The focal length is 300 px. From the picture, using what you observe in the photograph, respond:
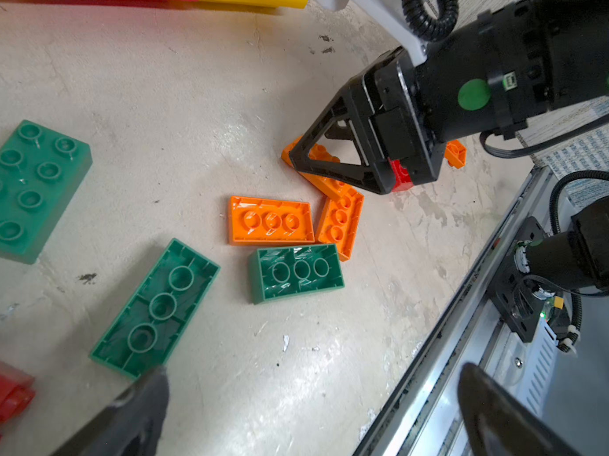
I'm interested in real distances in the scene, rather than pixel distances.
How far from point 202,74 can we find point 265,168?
0.301 ft

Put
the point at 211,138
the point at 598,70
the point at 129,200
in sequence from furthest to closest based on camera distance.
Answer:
the point at 211,138, the point at 129,200, the point at 598,70

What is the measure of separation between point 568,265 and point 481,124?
0.900ft

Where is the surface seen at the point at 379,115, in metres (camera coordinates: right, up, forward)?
(0.040, 0.057, 0.155)

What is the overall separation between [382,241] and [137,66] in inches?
9.66

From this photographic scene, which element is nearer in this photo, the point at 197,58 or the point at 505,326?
the point at 197,58

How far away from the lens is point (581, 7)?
0.11 m

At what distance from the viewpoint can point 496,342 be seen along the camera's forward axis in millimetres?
318

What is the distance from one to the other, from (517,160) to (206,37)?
534mm

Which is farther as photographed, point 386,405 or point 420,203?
point 420,203

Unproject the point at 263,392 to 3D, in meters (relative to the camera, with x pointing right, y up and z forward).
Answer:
(-0.026, -0.096, 0.194)

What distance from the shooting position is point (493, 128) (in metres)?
0.16

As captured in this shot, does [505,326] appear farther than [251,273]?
Yes

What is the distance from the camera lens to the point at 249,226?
210 millimetres

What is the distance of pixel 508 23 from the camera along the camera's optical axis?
0.14 metres

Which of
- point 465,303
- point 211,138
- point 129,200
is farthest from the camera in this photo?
point 465,303

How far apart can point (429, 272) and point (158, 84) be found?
0.29 m

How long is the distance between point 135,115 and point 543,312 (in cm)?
49.1

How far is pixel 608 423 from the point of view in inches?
14.42

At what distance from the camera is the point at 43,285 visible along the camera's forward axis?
0.16m

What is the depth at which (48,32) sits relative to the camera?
0.642 feet

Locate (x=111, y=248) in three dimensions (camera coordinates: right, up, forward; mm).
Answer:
(-112, -11, 177)

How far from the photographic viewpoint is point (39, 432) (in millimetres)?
144
